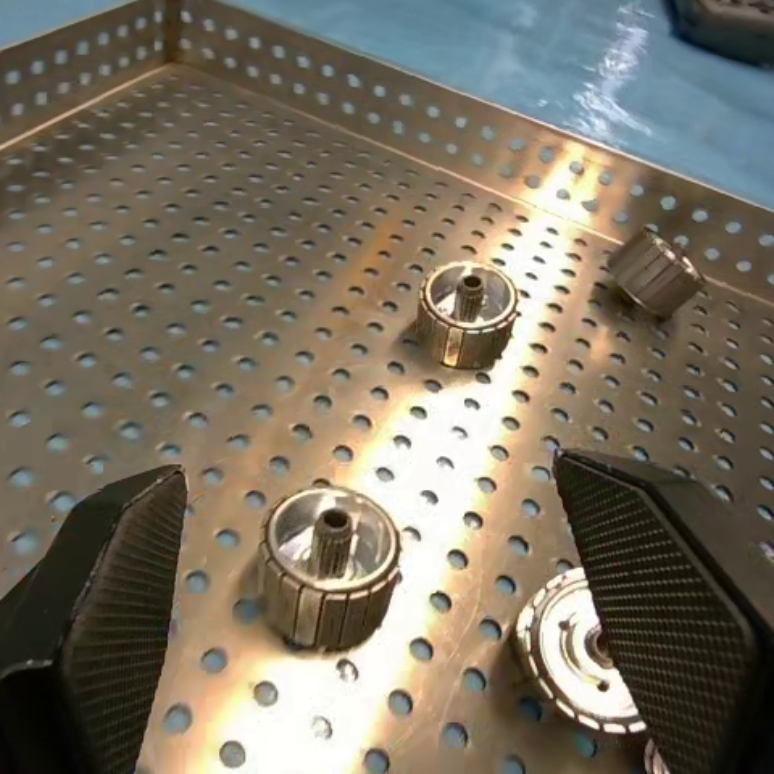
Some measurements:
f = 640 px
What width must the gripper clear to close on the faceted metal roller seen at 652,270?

0.03 m

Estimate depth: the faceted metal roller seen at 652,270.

0.25 m

